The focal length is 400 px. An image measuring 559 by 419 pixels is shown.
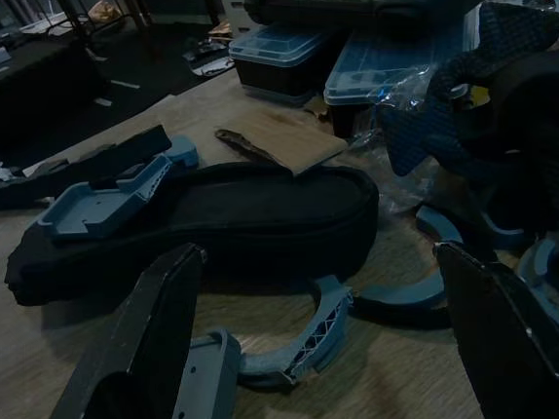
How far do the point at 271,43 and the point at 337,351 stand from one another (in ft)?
0.877

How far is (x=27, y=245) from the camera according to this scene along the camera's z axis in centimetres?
23.7

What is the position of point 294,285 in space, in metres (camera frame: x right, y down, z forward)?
(0.008, 0.039, 0.205)

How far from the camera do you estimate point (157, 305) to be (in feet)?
0.252

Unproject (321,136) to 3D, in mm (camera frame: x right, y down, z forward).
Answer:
(27, -46, 250)

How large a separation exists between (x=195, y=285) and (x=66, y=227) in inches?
6.94

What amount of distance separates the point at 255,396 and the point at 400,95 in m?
0.160

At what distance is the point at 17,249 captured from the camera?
236 millimetres

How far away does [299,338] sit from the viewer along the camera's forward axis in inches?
6.49

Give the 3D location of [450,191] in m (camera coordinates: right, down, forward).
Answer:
(0.092, -0.010, 0.210)

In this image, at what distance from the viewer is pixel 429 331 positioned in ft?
0.553

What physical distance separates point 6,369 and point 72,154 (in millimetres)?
224

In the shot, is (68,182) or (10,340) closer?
(10,340)

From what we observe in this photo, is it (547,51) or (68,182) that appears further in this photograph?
(68,182)

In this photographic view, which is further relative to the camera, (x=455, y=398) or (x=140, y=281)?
(x=455, y=398)

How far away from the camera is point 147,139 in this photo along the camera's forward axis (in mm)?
271

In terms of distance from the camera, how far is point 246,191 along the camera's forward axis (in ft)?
0.764

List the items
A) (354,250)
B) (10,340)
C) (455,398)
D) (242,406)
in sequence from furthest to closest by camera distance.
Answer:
(10,340), (354,250), (242,406), (455,398)

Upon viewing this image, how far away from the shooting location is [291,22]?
0.347m

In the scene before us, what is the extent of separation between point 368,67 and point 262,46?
118 millimetres

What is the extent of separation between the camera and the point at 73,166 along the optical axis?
0.288 metres

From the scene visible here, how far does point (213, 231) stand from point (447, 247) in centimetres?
11.4

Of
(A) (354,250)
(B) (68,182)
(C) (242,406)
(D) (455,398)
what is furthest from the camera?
(B) (68,182)
